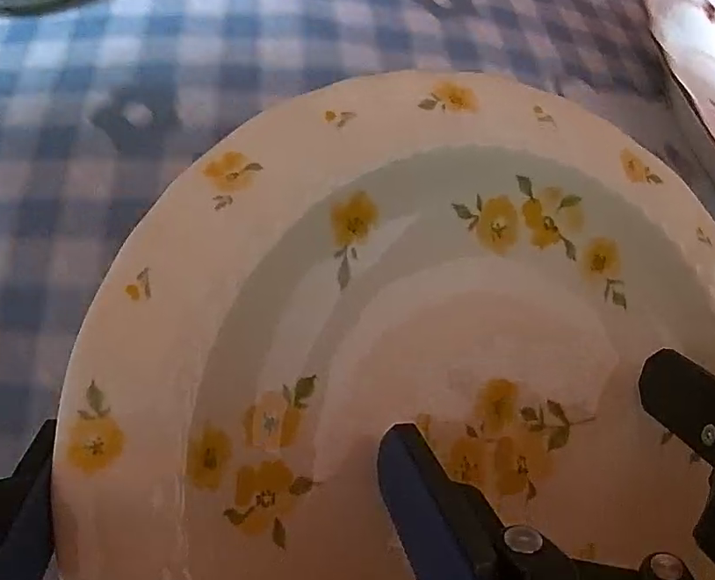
Is the distance from the camera to the point at 535,121 smaller than the distance from the camera to the point at 176,229?
Options: No | Yes
-> No
Is the distance from the camera to the point at 106,47 smaller than the distance from the camera to the point at 364,227?
Options: Yes | No
-> No
How far is the point at 494,286 from me, looking through this camera?
Options: 0.051 meters | 0.147 meters | 0.086 meters
-> 0.147 meters
Estimate how far from the lens the point at 592,546 is.
Options: 0.065 meters | 0.092 meters | 0.129 meters
-> 0.129 meters
Tell me if the point at 33,198 is nearer to the camera than 0.06 meters.
Options: No | Yes
-> No
